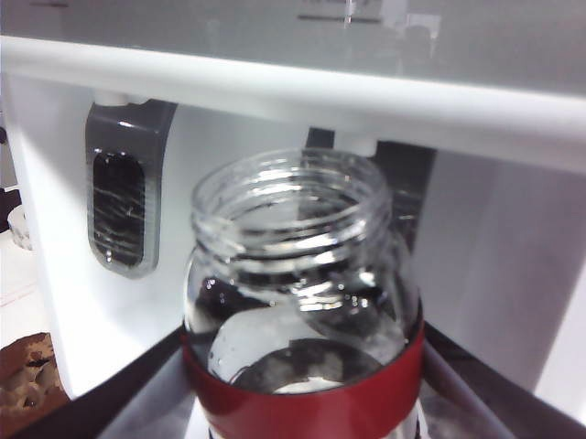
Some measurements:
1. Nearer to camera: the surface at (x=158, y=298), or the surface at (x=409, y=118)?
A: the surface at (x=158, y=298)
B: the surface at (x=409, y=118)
B
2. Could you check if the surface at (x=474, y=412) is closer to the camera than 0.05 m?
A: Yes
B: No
B
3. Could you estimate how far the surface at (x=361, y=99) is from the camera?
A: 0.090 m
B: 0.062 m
A
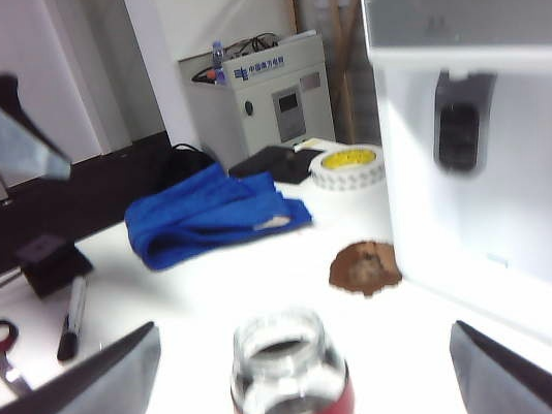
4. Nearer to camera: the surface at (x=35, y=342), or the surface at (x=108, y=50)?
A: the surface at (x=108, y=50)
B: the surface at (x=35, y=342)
B
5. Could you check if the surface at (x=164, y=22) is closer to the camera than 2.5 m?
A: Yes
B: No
A
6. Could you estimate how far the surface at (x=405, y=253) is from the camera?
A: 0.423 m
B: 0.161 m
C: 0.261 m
A
